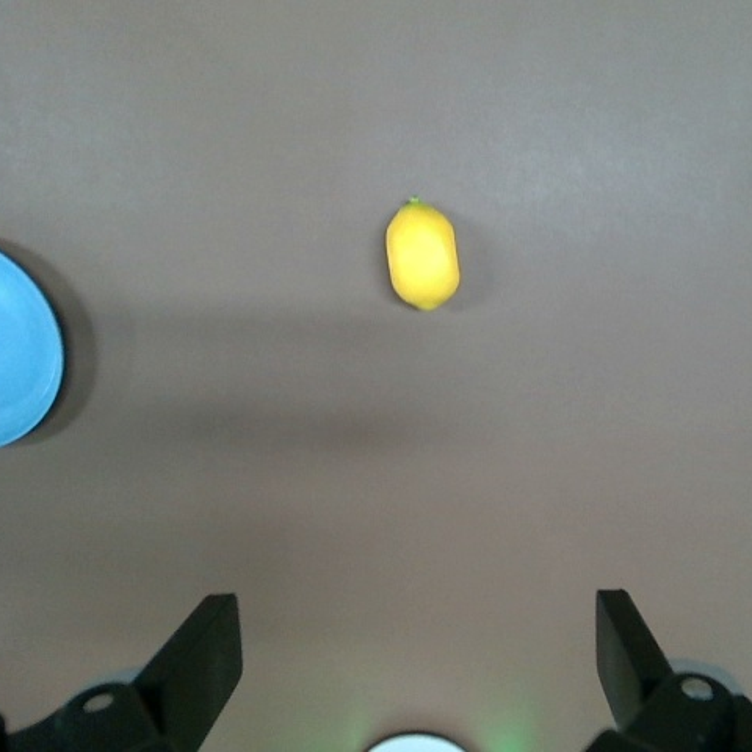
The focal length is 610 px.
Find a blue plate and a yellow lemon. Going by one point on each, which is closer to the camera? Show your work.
Blue plate: at (8, 340), depth ≈ 54.6 cm
Yellow lemon: at (422, 259), depth ≈ 47.4 cm
Compare the depths: 47.4 < 54.6
Closer: yellow lemon
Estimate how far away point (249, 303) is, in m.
0.55
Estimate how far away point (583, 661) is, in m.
0.64
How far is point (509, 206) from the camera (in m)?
0.53
